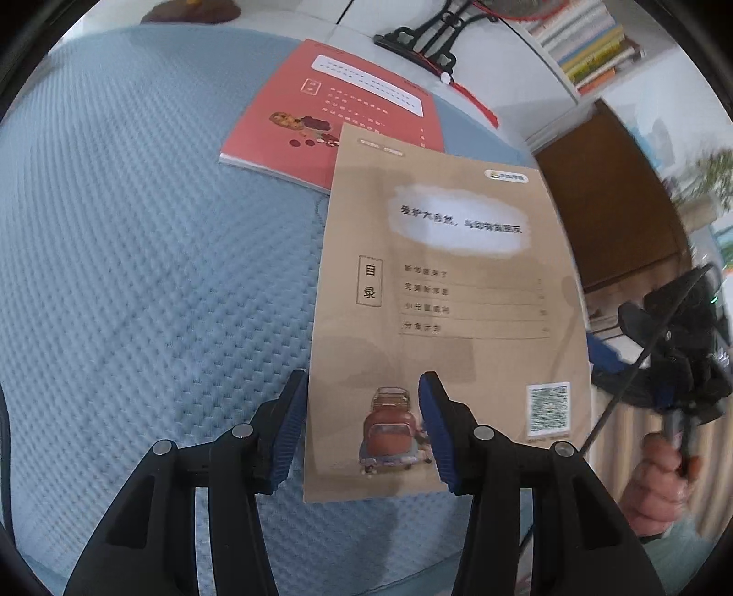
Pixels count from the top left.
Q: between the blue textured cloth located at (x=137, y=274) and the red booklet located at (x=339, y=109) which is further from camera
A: red booklet
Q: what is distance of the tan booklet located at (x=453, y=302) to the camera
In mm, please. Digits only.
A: 154
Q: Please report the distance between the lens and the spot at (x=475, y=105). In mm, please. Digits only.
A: 354
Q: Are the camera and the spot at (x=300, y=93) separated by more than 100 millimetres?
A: Yes.
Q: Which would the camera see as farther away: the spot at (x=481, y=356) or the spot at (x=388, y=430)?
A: spot at (x=481, y=356)
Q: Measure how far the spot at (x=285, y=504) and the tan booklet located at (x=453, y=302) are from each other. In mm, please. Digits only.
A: 134
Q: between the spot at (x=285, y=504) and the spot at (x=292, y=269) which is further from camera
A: spot at (x=292, y=269)
